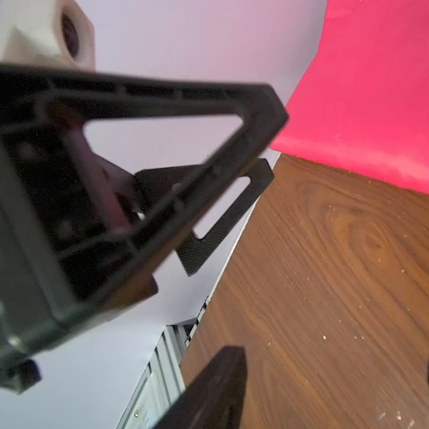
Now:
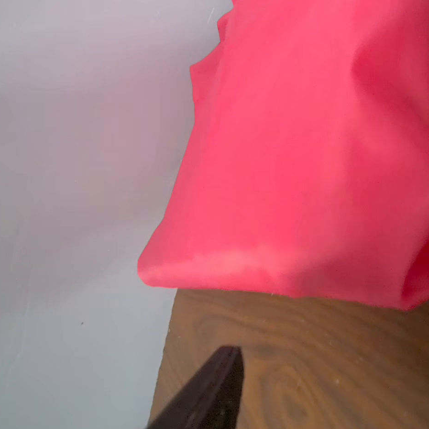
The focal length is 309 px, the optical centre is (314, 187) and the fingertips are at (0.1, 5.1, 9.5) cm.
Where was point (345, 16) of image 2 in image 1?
out of view
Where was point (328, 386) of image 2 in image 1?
[399, 237]
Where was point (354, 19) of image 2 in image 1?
out of view
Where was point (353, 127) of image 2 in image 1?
out of view
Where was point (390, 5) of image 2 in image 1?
out of view
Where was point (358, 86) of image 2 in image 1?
out of view
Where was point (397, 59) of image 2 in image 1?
out of view
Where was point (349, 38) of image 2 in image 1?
out of view
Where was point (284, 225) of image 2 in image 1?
[420, 151]
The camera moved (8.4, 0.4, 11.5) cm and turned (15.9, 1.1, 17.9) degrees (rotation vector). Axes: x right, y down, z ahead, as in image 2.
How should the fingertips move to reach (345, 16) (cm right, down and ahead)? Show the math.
Same point in image 1: out of view, so can't triangulate
Depth by eye ≈ 11.9 cm
Right of the camera ≈ 1.2 cm
Down from the camera ≈ -6.2 cm
Offset = (right, down, depth) - fingertips = (1.2, -6.2, 11.9) - (0.1, 5.1, 9.5) = (1.1, -11.3, 2.4) cm
Is that point where the fingertips would close? no
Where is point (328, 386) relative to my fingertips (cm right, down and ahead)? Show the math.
Same point in image 1: (399, 237)
Lens distortion: small
Without the rotation = (399, 237) rotated by (-15.9, -1.1, -17.9) degrees = (425, 298)
Disparity in x = 425 - 328 = 97 px
Pixels from centre = 425 - 314 = 111 px
Depth = (focal length · move right - pixels from centre · move ahead) / disparity = (309 · 8.4 - 111 · 11.5) / 97 = (2595.6 - 1276.5) / 97 = 1319.1 / 97 = 13.6 cm
Right of the camera ≈ 0.6 cm
Down from the camera ≈ 8.2 cm
Offset = (right, down, depth) - fingertips = (0.6, 8.2, 13.6) - (0.1, 5.1, 9.5) = (0.5, 3.1, 4.1) cm
Is that point where the fingertips would close? no
